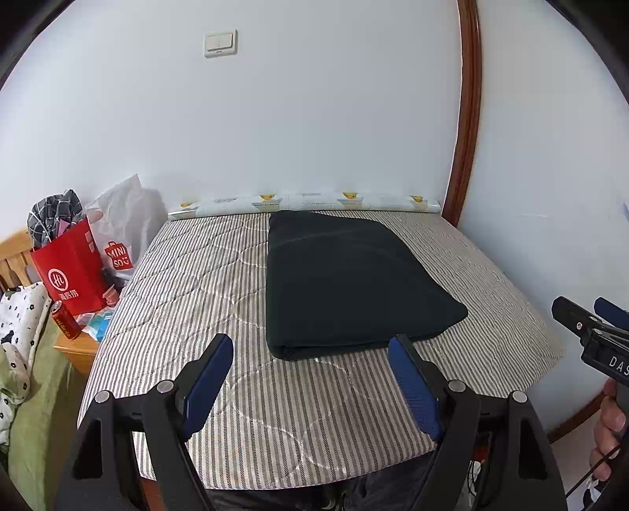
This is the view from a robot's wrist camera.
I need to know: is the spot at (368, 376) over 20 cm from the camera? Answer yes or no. yes
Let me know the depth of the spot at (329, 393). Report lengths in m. approximately 0.279 m
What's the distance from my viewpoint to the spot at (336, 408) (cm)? approximately 26.3 cm
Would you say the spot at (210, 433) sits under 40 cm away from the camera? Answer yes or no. yes
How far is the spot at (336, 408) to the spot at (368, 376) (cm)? approximately 6.9 cm
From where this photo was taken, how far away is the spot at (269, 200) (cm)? approximately 67.2 cm
